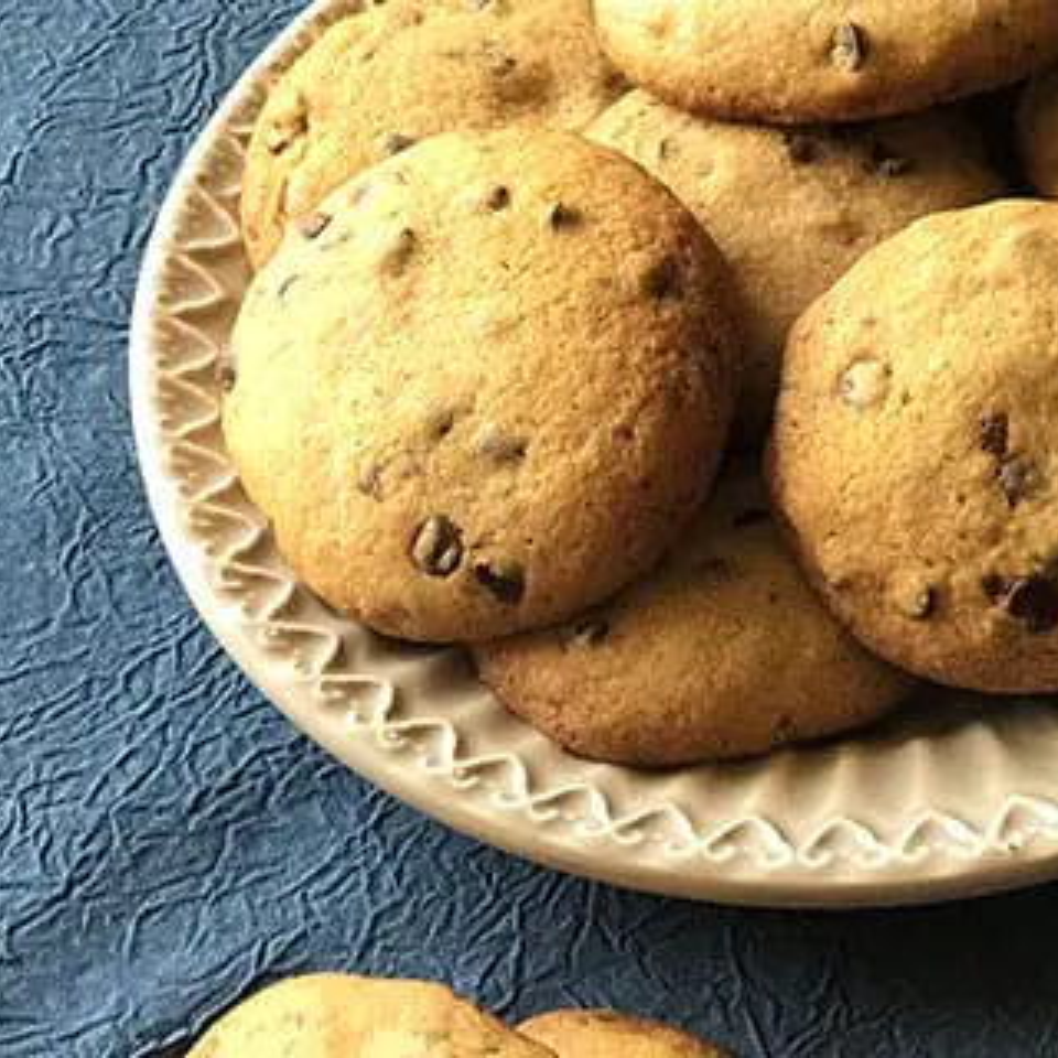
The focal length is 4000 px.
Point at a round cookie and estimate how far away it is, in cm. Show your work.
Location: (484, 388)
Opposite edges: (299, 573), (669, 196)
Apparent span = sqrt((669 - 299)**2 + (573 - 196)**2) = 528 px
True span ~ 7.0 cm
Depth = focal length * true span / apparent span = 4000 * 7.0 / 528 = 53.0 cm
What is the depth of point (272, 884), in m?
0.560
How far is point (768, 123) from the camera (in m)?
0.557
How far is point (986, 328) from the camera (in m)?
0.529
